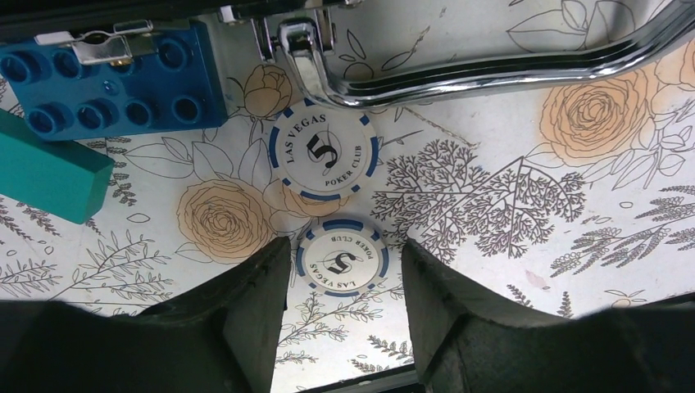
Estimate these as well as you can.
The side-to-side move that centers the gripper on the teal brick at [54, 173] is 0.100 meters left.
Looking down the gripper's axis, the fingertips are behind the blue brick at [157, 94] by 0.015 meters.
The gripper's remaining advance to be level with the silver handle is 0.020 meters.
